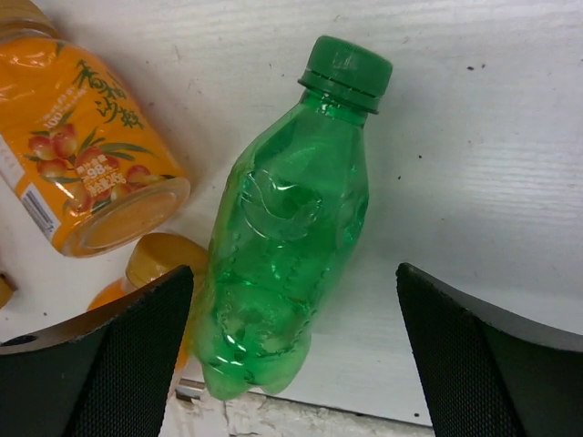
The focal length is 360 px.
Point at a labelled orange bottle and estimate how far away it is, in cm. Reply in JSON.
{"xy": [86, 155], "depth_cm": 13.4}
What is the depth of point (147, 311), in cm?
10.2
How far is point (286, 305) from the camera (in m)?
0.146
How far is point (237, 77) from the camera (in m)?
0.166
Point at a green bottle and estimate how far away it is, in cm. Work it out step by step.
Location: (288, 272)
Opposite edges: (220, 202), (357, 241)
Size in the image = √((357 - 220)² + (241 - 202)²) = 142 px
Real size ≈ 5.9 cm
Depth = focal length × real size / size in the image = 360 × 5.9 / 142 = 15.0 cm
